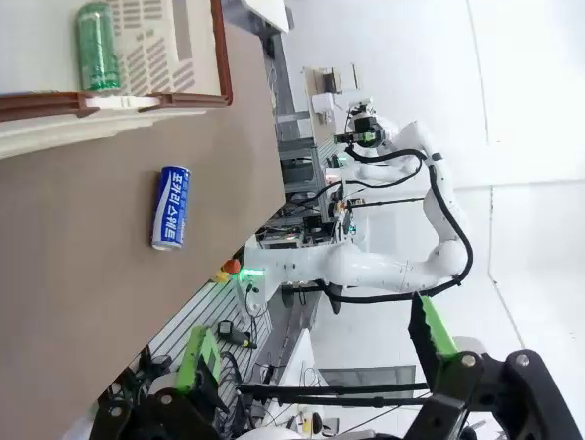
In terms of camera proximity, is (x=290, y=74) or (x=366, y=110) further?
(x=290, y=74)

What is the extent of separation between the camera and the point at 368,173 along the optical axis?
2.675 m

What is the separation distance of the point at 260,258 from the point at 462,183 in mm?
3750

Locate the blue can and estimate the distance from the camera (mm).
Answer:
[170,208], 554 mm

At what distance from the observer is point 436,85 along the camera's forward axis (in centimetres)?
386.0

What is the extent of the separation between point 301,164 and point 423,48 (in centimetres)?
229.4

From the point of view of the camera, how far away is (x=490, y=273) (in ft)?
14.060

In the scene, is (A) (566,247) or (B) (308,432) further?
(A) (566,247)

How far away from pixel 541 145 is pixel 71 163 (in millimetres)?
4723

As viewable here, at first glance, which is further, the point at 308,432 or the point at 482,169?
the point at 482,169

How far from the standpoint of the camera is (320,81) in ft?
9.186

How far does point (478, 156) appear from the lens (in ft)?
12.951

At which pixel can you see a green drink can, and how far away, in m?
(98, 47), 0.386 m

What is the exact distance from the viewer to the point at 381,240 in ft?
10.086

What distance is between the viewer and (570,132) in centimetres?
342.7

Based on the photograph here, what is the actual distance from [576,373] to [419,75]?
3.654 m

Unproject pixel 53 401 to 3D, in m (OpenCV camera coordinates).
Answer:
(-0.288, 0.216, 0.324)

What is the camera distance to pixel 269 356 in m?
3.345

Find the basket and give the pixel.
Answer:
[124, 100]

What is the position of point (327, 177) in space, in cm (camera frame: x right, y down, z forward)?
(26.9, -32.7, 276.7)
